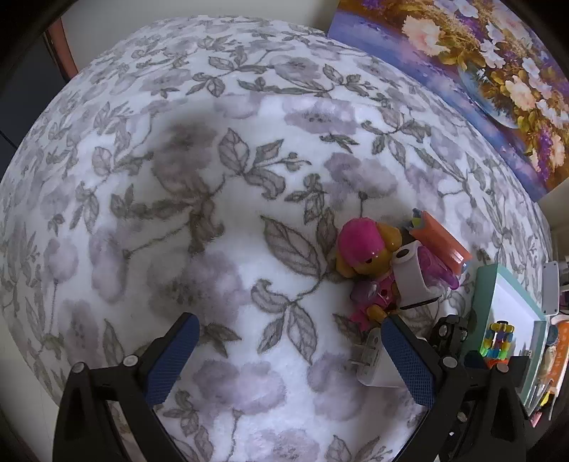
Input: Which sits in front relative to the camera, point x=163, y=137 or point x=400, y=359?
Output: point x=400, y=359
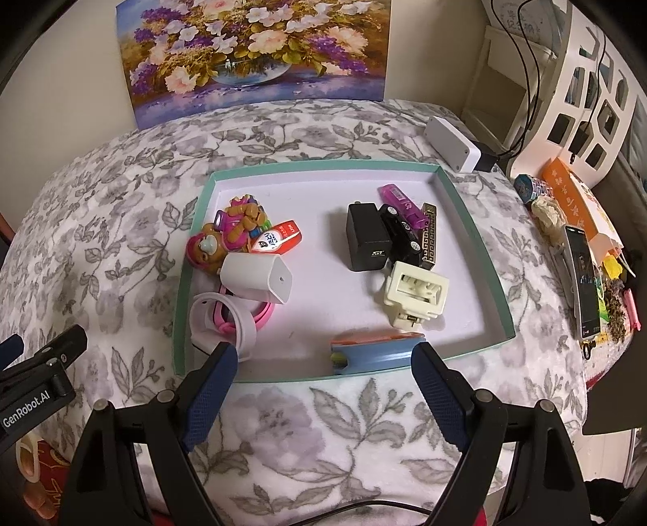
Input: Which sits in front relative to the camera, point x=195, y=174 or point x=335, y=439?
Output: point x=335, y=439
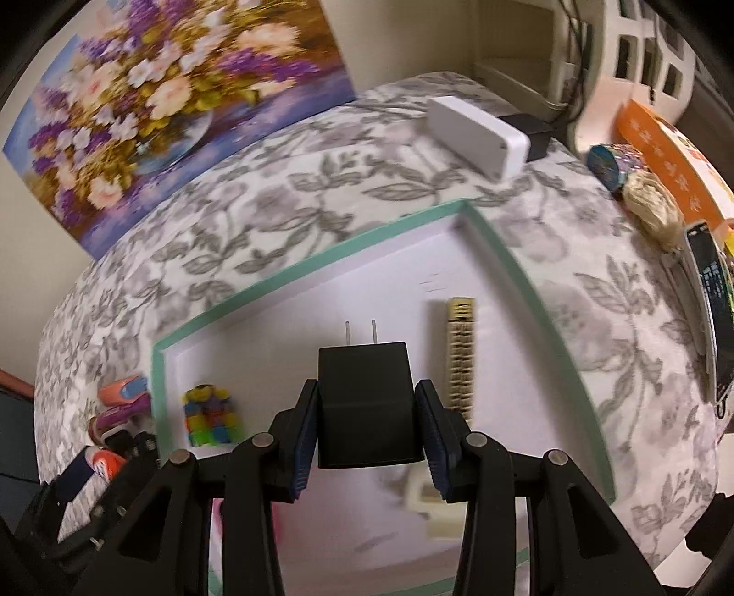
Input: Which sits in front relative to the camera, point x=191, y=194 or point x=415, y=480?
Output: point x=415, y=480
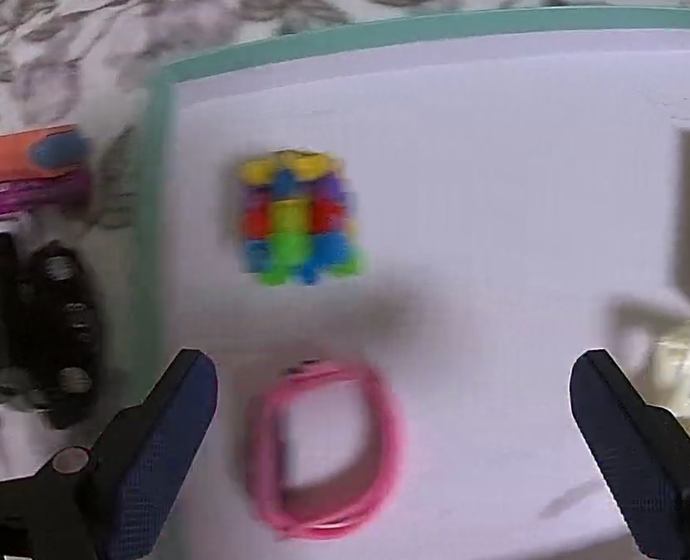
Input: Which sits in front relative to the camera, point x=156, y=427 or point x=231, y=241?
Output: point x=156, y=427
